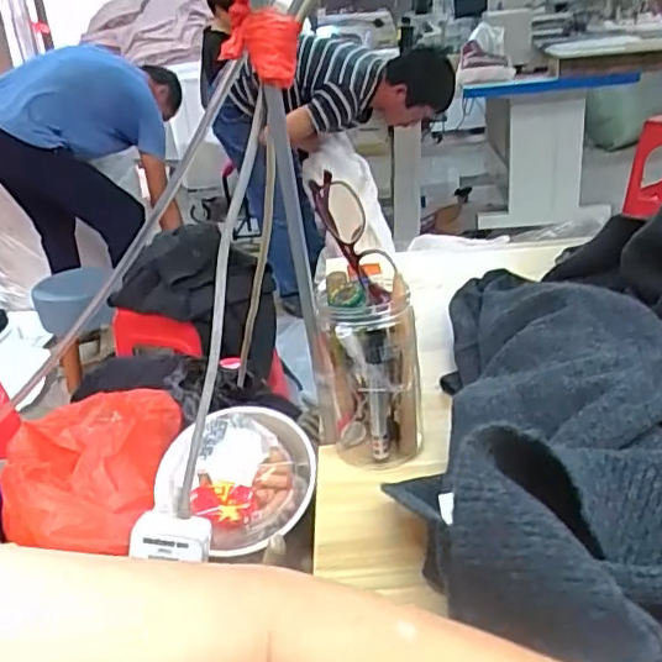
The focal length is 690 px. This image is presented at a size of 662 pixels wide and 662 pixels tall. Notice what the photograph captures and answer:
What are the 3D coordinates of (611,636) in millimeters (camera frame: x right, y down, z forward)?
(125, 136, 308)

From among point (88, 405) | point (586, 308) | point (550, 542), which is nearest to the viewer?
point (550, 542)

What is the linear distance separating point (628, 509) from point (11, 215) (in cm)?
253.7

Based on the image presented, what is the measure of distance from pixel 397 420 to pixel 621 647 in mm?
306

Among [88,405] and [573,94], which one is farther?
[573,94]

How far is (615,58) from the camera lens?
2353mm

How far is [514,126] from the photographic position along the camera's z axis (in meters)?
2.66

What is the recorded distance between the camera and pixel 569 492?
39.6 centimetres

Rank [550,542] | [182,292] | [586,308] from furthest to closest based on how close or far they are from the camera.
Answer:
[182,292] → [586,308] → [550,542]

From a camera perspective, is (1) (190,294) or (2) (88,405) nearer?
(2) (88,405)

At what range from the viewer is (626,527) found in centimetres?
41.9

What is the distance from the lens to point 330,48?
214.9 centimetres

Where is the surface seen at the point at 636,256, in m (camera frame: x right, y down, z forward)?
(0.319, -0.078, 0.722)

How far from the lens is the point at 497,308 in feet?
2.44

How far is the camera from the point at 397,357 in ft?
1.89

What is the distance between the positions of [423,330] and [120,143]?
1812 millimetres

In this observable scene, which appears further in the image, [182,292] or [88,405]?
[182,292]

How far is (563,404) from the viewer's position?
20.33 inches

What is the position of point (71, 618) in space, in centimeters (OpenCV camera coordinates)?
(-8.1, 9.0, 21.6)

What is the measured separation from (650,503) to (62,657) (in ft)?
1.17

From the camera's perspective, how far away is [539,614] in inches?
13.18

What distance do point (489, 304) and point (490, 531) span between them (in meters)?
0.44

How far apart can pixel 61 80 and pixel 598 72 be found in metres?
1.79
